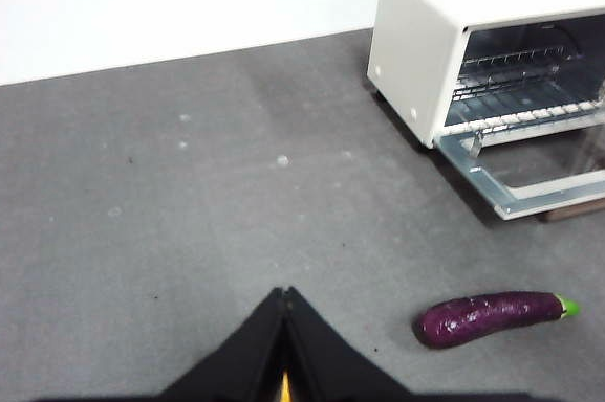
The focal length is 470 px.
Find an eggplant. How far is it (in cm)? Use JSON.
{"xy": [456, 321], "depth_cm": 44.4}
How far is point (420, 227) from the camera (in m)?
0.575
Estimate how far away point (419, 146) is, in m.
0.687
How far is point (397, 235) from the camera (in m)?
0.566
